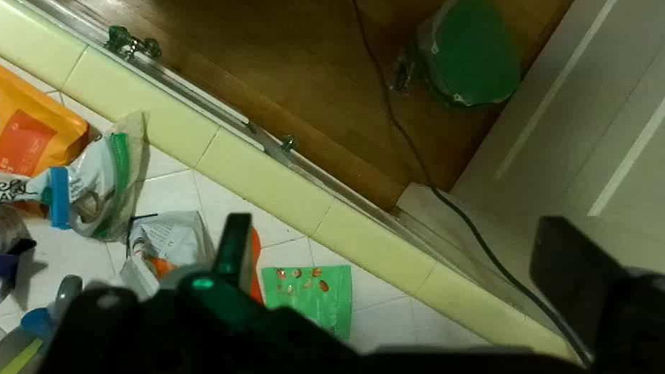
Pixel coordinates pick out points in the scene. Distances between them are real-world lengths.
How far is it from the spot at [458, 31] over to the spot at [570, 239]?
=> 132cm
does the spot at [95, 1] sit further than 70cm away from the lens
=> Yes
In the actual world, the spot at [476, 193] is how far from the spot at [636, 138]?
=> 48cm
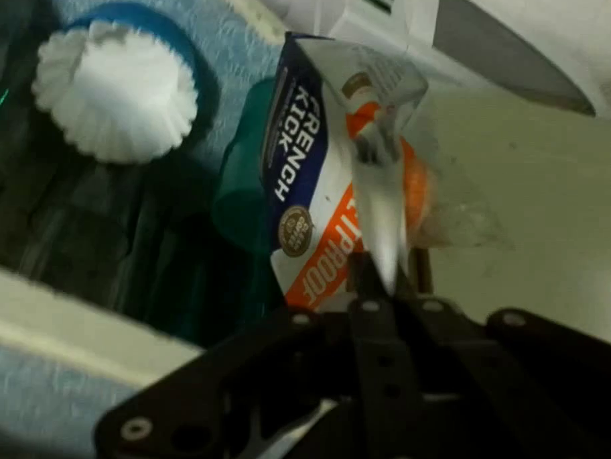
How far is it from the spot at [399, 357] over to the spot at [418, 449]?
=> 3cm
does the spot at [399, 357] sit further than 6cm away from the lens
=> Yes
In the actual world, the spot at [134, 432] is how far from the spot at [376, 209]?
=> 11cm
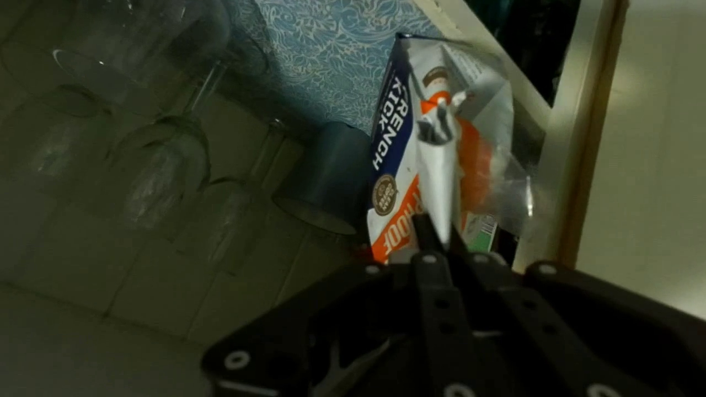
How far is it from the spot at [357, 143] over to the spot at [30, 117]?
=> 29cm
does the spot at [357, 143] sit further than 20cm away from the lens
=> Yes
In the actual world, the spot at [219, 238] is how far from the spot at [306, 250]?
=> 12cm
